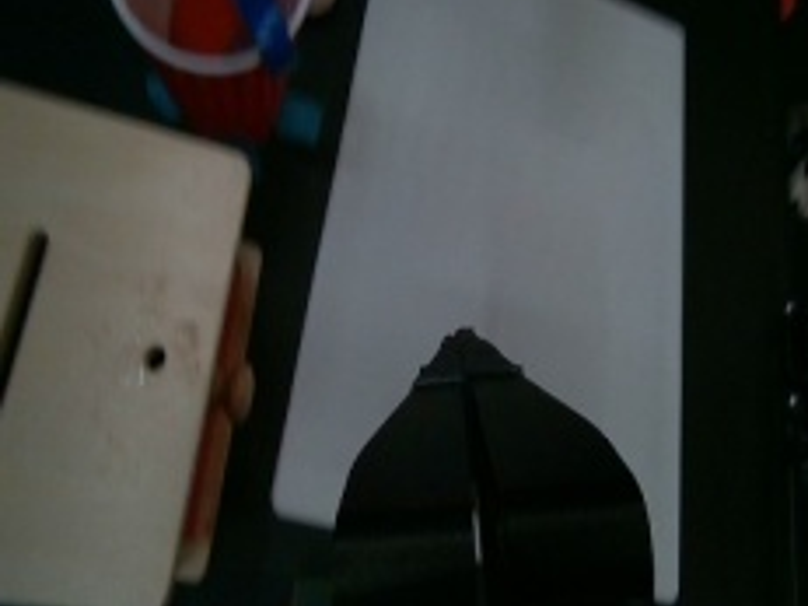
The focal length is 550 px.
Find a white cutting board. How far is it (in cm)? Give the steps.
Position in the image: (512, 159)
Opposite edges: (331, 210), (681, 280)
Apparent span = sqrt((681 - 331)**2 + (280 - 210)**2) = 357 px
Actual span ~ 25.5 cm
Distance from the camera = focal length * actual span / apparent span = 550 * 25.5 / 357 = 39.3 cm
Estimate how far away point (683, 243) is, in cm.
41.4
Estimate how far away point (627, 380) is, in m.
0.375
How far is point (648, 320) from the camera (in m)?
0.390
